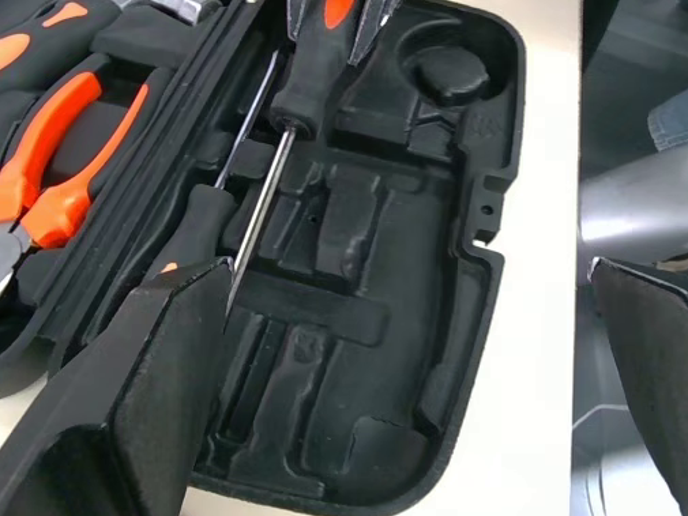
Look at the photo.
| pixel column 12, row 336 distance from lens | 20.2cm |
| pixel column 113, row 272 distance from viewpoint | 20.3cm |
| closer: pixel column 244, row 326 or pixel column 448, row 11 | pixel column 244, row 326 |
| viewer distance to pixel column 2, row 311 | 20.2cm |
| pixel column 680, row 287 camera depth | 7.7cm |
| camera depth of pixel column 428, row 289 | 22.1cm |
